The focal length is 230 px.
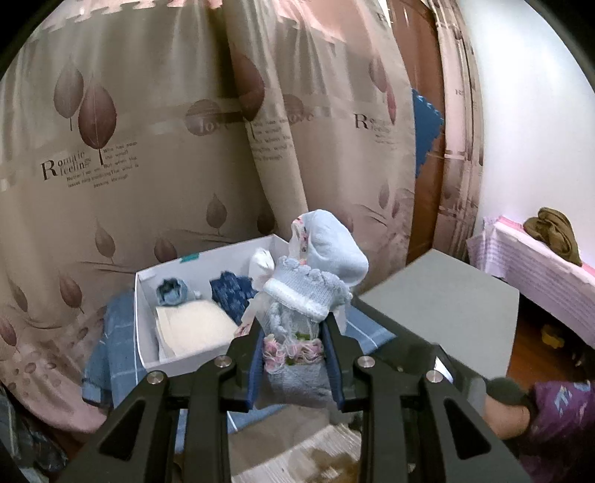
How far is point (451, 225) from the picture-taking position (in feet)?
4.214

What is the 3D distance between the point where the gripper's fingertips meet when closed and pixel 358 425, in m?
0.208

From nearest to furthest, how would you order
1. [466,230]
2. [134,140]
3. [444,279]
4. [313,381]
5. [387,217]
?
1. [313,381]
2. [134,140]
3. [444,279]
4. [387,217]
5. [466,230]

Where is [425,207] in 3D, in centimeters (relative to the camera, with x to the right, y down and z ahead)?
(90.6, -34.1, 135.7)

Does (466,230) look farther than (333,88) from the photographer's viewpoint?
Yes

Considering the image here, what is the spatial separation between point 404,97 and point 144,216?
832 mm

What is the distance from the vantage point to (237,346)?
3.44 inches

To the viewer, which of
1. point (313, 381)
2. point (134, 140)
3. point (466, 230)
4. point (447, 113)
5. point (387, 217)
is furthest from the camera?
point (466, 230)

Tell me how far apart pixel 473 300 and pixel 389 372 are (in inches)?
24.28

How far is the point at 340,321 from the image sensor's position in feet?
0.376

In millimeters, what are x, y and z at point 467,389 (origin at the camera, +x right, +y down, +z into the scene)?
(178, 137, 152)

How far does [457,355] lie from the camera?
1.084 ft

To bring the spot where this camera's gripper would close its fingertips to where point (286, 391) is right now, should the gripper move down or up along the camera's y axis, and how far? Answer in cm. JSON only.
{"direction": "down", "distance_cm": 2.8}

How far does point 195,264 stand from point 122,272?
0.844 feet

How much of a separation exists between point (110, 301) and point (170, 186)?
0.315 metres

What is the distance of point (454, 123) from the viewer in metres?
1.006

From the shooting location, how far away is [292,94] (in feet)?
1.376

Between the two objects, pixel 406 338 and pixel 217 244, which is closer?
pixel 406 338

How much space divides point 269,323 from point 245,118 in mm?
393

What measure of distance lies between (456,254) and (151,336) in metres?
1.807

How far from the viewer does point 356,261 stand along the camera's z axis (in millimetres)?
128

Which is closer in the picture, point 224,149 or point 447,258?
point 224,149

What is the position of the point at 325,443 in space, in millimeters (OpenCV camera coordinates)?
(68, 392, 358)

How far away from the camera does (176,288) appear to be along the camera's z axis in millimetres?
329

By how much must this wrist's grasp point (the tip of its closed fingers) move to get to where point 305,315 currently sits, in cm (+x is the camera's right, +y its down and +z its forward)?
(0.6, -0.6, -2.3)

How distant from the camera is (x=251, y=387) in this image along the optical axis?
0.227 ft

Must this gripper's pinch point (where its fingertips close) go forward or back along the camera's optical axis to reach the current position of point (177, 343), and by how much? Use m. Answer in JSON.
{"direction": "forward", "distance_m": 0.109}
